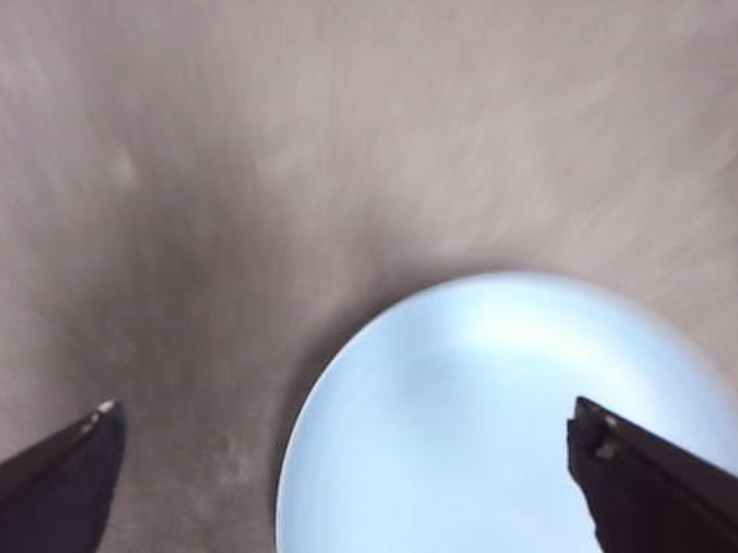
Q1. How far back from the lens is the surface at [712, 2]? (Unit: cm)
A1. 43.4 cm.

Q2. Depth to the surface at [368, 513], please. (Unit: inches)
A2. 11.9 in.

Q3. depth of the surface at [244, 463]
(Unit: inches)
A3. 12.1 in.

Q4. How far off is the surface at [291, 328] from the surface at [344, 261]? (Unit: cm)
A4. 4.3 cm.

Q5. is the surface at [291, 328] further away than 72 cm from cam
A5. No.

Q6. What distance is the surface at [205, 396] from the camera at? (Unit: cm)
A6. 31.6 cm.

